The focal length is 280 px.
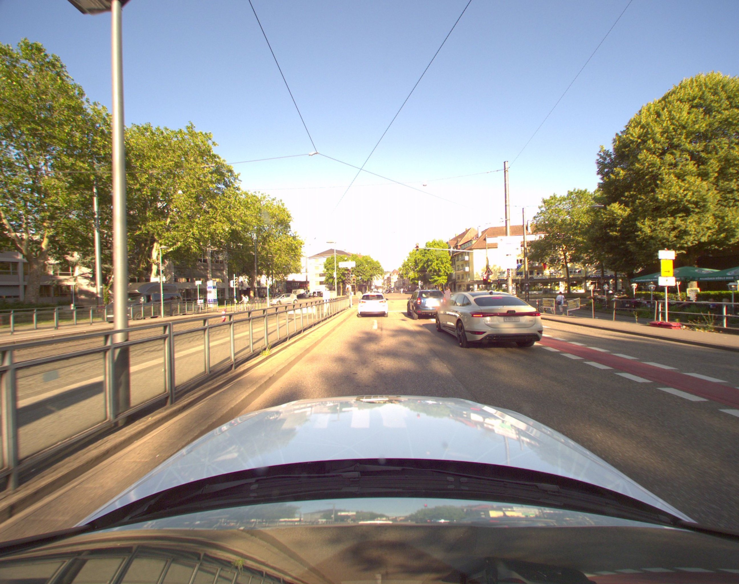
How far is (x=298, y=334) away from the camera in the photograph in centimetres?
871

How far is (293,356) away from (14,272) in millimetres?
56552

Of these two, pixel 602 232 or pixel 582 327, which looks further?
pixel 602 232

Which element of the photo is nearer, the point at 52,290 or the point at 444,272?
the point at 52,290

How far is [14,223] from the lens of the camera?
884 inches

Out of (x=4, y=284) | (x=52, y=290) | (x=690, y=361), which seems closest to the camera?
(x=690, y=361)

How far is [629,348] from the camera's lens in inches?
278

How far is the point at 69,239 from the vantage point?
2591cm

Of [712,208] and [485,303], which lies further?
[712,208]

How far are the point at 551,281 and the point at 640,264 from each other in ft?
154

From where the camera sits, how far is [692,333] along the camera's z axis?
8.83m

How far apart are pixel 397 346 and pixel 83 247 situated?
136 ft

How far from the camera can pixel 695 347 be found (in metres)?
7.21

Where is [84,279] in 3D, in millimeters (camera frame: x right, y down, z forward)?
(-45322, -1652, 43148)

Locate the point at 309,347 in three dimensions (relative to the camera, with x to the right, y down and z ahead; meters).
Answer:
(-1.70, 1.46, 7.19)

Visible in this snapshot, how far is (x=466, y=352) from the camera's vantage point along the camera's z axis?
6865 millimetres

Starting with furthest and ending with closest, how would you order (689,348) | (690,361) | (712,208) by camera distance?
(712,208), (689,348), (690,361)

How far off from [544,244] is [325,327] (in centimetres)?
4849

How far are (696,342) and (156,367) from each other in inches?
512

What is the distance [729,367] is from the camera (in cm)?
523

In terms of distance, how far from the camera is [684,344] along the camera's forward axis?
763 centimetres

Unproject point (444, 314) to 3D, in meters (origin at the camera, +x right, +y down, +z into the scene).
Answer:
(2.34, 0.79, 9.25)

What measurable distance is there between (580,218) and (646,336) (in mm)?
39954
